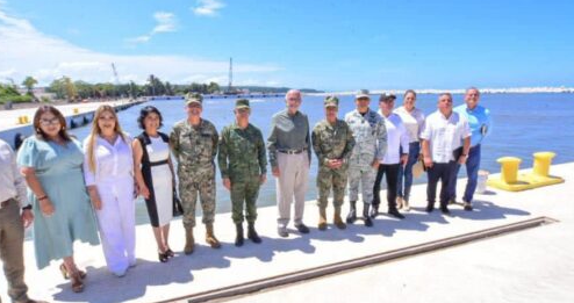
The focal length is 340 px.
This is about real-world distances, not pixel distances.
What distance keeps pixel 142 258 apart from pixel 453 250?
336 cm

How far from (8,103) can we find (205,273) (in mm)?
46922

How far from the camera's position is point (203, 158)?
140 inches

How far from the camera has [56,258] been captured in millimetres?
2892

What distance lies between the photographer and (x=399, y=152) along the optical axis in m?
4.63

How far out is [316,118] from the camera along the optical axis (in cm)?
4057

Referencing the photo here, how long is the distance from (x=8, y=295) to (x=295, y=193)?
9.42 ft

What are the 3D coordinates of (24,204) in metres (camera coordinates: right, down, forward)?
(-2.02, 0.41, 2.57)

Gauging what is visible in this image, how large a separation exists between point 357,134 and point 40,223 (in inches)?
135

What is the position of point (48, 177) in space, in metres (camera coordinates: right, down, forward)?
(-1.96, 0.21, 2.75)

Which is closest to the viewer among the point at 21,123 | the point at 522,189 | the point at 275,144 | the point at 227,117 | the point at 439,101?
the point at 275,144

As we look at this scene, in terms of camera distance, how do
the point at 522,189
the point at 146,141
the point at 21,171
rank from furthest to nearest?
the point at 522,189 → the point at 146,141 → the point at 21,171

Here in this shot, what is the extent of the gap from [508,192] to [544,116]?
40.1 m

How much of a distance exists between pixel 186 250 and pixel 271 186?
624 cm

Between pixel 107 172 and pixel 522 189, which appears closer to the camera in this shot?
pixel 107 172

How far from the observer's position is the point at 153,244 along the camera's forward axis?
3916mm

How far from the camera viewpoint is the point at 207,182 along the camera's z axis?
3.64m

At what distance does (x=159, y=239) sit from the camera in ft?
11.3

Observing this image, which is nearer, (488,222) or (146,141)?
(146,141)

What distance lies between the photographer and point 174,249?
3.76 metres

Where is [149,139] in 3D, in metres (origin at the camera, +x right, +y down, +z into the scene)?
(-1.35, -0.11, 3.32)

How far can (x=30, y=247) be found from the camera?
12.6 ft

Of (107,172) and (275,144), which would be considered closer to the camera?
(107,172)
